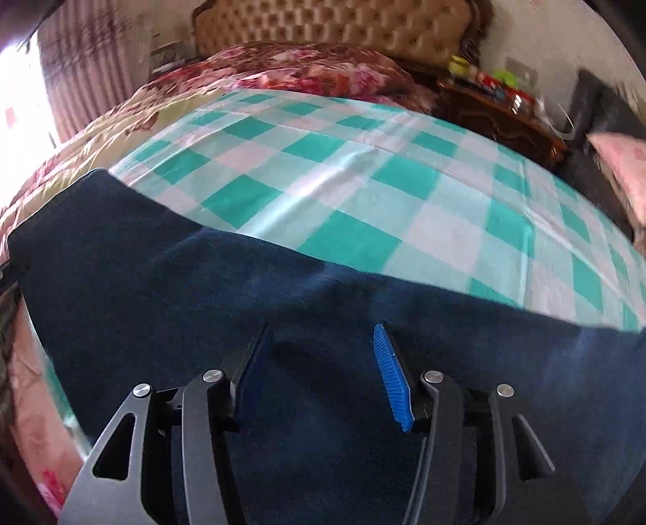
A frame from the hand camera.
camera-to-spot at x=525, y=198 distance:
20.9 centimetres
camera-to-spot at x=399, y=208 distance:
19.1 centimetres
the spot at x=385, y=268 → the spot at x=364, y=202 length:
6.7 centimetres
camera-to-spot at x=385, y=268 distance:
15.6 centimetres
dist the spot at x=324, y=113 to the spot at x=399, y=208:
24.4 centimetres
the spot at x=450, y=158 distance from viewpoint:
24.7 centimetres
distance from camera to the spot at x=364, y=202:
19.5 centimetres
